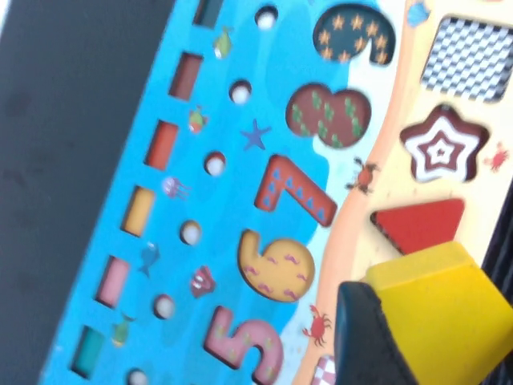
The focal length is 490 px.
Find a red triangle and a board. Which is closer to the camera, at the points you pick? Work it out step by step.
Red triangle: at (417, 225), depth ~ 19.8 cm
Board: at (161, 201), depth ~ 24.5 cm
Compare the depths: 19.8 < 24.5
Answer: red triangle
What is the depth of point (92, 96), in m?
0.27
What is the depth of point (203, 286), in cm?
23.0
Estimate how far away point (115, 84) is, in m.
0.27
